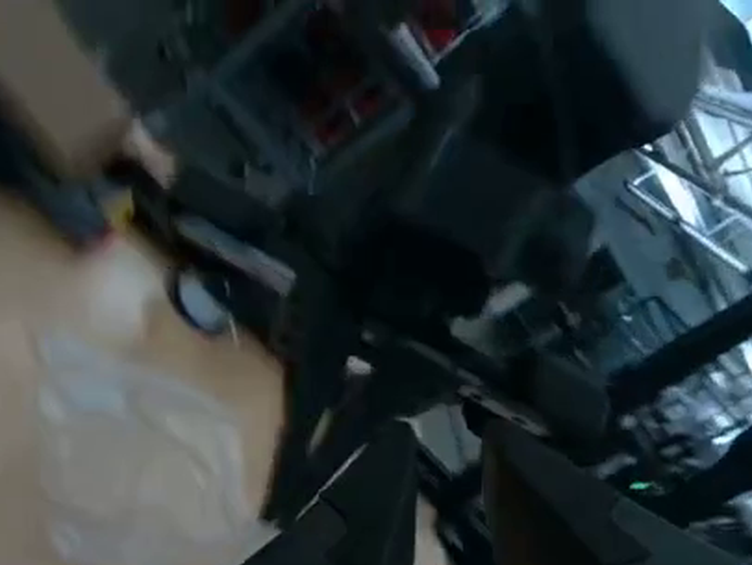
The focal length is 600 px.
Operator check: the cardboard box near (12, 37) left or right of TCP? Left
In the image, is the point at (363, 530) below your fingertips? Yes
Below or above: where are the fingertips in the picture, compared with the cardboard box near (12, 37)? Below
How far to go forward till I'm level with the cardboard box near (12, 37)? 29.3 cm
